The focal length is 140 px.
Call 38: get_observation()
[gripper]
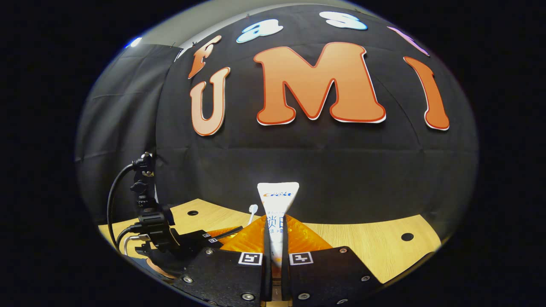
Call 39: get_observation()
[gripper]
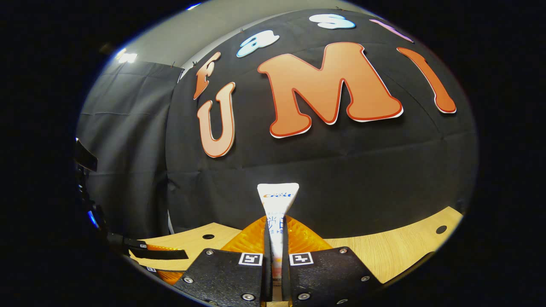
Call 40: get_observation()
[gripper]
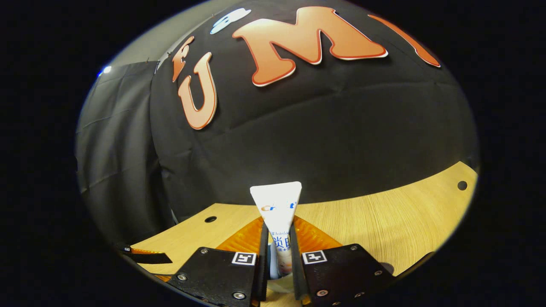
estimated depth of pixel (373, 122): 0.22 metres
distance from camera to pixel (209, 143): 0.46 metres
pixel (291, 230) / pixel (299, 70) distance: 0.32 metres
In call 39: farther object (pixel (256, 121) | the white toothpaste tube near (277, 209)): Pixel (256, 121)
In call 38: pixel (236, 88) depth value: 0.40 metres
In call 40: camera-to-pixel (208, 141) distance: 0.46 metres
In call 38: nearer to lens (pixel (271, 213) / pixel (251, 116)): Pixel (271, 213)
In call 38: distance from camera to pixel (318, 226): 0.40 metres
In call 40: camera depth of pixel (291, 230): 0.11 metres
